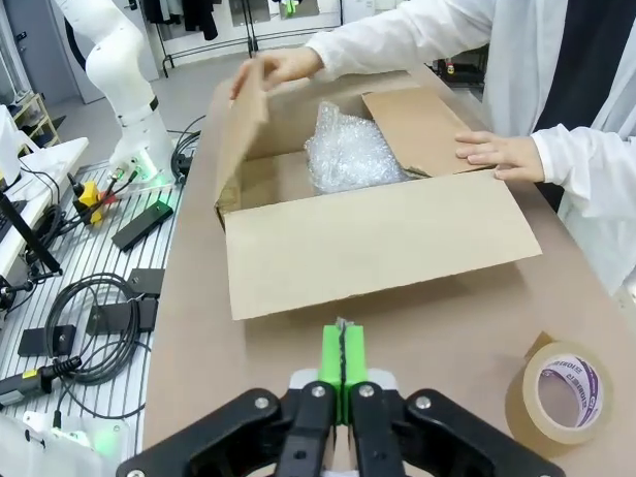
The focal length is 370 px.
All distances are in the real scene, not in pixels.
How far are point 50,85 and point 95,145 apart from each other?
7.066ft

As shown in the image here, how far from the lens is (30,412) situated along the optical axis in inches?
17.93

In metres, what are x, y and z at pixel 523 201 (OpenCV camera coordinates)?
(0.326, -0.059, 0.519)

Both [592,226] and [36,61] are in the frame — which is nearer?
[592,226]

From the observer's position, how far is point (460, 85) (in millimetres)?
2848

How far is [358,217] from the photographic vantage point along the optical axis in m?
0.39

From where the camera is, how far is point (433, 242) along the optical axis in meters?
0.37

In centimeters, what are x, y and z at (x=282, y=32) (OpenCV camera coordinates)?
(-41.6, -238.4, 379.3)

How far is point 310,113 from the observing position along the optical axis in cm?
60.4

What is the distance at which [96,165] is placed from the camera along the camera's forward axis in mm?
1017

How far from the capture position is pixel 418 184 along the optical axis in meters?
0.41

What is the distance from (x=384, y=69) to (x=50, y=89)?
504.0 cm

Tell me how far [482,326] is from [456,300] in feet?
0.15

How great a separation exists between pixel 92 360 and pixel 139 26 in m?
3.91

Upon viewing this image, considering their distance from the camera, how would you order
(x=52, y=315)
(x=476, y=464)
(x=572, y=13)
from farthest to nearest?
1. (x=52, y=315)
2. (x=572, y=13)
3. (x=476, y=464)

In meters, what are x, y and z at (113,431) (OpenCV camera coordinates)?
(-0.318, 0.296, 0.452)

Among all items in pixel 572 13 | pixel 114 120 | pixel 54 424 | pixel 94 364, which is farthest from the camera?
pixel 114 120

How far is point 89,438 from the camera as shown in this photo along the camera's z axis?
0.43 m

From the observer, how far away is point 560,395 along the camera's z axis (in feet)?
1.02

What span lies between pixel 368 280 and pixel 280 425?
10.23 inches

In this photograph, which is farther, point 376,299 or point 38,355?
point 38,355

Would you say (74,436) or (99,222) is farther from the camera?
(99,222)

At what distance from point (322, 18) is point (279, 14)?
500mm
